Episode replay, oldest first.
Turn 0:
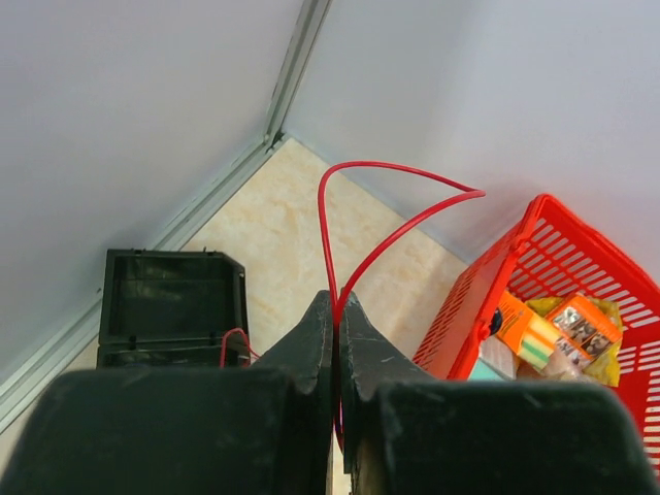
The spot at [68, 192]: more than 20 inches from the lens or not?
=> no
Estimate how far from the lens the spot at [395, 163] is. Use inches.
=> 29.7 inches
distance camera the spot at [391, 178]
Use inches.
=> 30.8 inches
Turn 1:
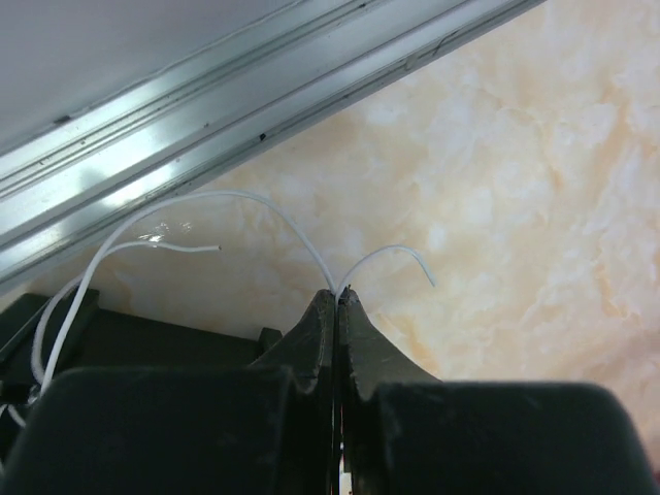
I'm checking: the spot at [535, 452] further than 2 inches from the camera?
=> no
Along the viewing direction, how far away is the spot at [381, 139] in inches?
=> 8.2 inches
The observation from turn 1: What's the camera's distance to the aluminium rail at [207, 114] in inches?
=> 7.9 inches
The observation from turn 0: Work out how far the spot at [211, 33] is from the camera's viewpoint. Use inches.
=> 17.0 inches
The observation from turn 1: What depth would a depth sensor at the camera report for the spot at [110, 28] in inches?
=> 7.3 inches
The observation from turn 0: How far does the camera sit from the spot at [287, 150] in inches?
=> 31.0 inches
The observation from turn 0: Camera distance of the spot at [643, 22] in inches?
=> 17.9 inches
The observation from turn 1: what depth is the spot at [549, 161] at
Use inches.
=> 9.5 inches
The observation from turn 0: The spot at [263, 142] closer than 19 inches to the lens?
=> no
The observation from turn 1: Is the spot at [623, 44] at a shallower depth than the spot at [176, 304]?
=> no
